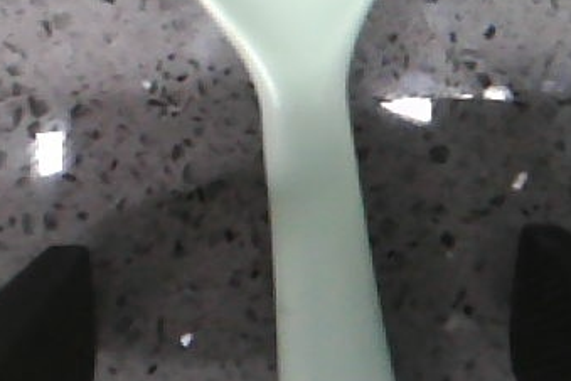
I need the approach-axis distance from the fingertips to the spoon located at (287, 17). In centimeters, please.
About 0.8 cm.

